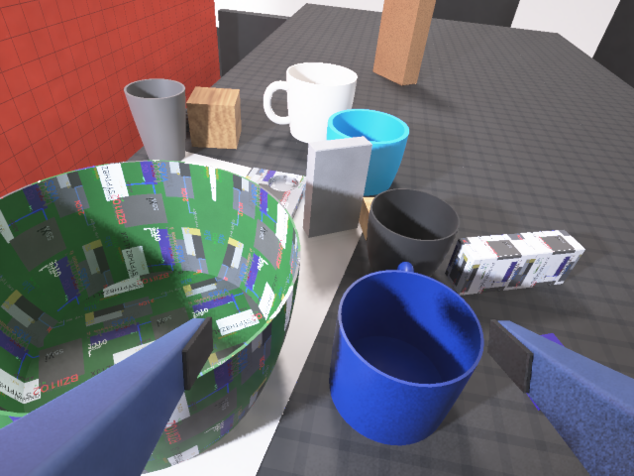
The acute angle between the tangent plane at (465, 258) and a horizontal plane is 90°.
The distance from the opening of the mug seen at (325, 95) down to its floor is 77 mm.
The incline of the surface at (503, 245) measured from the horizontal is 0°.
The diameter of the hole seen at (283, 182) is 34 mm.
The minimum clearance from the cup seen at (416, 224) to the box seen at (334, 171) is 28 mm.
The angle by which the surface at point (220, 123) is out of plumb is 0°.
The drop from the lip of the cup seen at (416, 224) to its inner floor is 56 mm.
